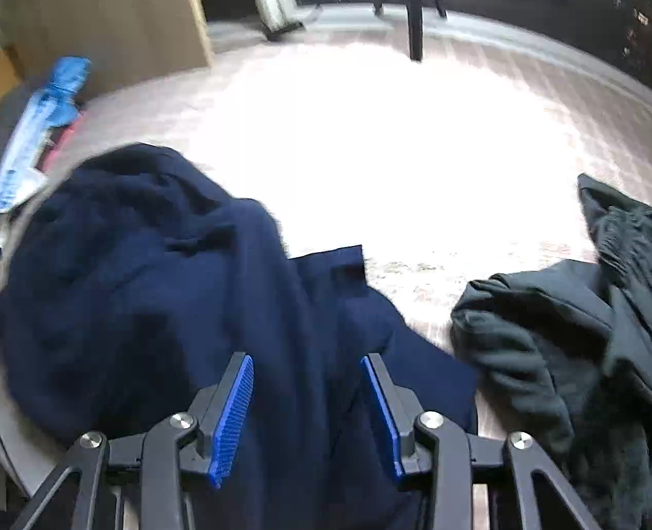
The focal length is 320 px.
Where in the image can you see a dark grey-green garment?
[613, 357]

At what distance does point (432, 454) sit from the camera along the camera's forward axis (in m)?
0.065

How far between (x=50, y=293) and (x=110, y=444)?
223 millimetres

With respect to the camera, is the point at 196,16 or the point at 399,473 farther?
the point at 196,16

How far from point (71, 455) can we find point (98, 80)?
0.660 meters

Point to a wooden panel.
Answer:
(109,7)

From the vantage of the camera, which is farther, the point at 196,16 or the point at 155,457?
the point at 196,16

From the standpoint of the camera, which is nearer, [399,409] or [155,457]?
[155,457]

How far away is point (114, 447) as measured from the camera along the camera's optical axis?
5.9 centimetres

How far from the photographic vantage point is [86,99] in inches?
17.59

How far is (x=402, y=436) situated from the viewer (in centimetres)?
6.9

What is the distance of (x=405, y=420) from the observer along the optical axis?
75 mm

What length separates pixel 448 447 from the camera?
2.46 inches

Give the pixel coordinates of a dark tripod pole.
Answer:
[416,13]

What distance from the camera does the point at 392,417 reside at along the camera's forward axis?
0.249 ft

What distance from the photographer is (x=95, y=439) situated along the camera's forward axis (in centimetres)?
5.5

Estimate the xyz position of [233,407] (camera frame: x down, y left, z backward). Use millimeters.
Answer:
(42, 27, -84)

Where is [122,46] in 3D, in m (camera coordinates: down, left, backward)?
(-0.381, 0.334, -0.359)
